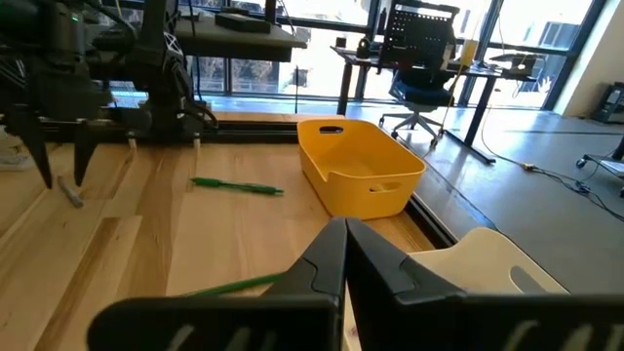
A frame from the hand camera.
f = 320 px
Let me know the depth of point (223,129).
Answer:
Its depth is about 24.5 inches.
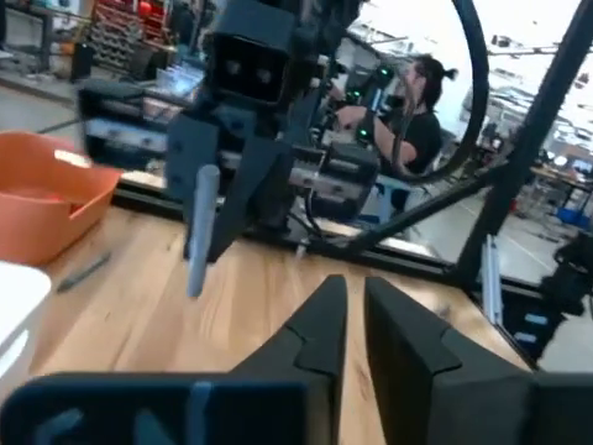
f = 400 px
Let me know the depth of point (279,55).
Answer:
Its depth is about 9.3 inches.
